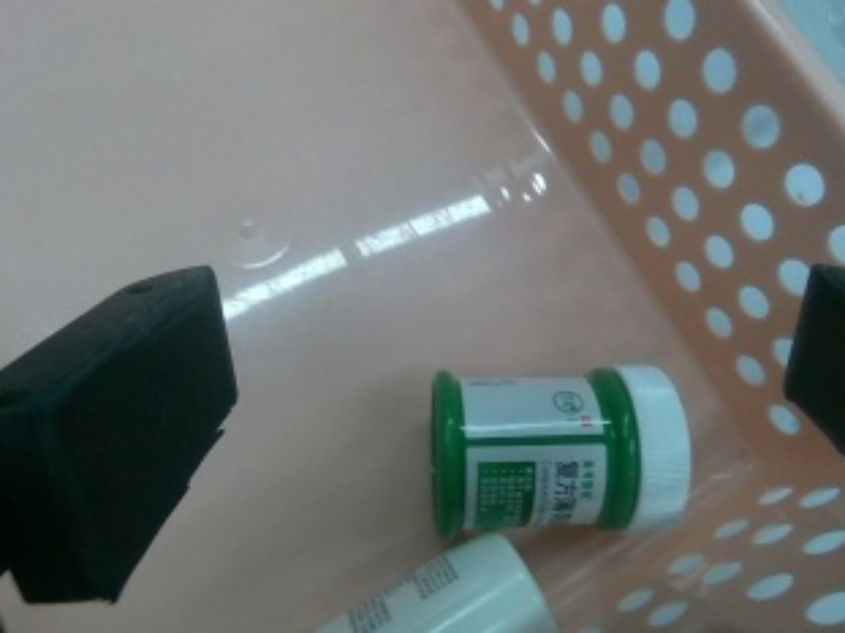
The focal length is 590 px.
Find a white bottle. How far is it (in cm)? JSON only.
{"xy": [449, 604], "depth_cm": 12.2}
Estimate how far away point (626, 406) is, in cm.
13.0
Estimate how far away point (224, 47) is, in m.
0.185
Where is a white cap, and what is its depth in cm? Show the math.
Pixel: (656, 446)
Edge pixels: (650, 368), (661, 528)
Size in the image = √((661 - 650)² + (528 - 368)²) = 160 px
Physical size ≈ 3.6 cm
Depth = focal length · physical size / size in the image = 590 · 3.6 / 160 = 13.3 cm
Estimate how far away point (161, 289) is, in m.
0.074
